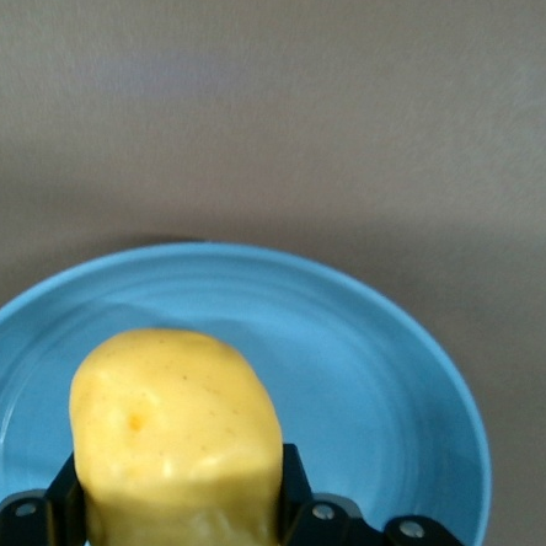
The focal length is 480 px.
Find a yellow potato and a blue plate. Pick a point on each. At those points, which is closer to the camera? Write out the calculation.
Yellow potato: pixel (176, 429), depth ≈ 12.2 cm
Blue plate: pixel (373, 402), depth ≈ 16.9 cm
Depths: 12.2 < 16.9
Closer to the camera: yellow potato
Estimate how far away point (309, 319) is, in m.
0.159
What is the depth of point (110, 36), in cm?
14.0
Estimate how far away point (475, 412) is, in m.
0.152
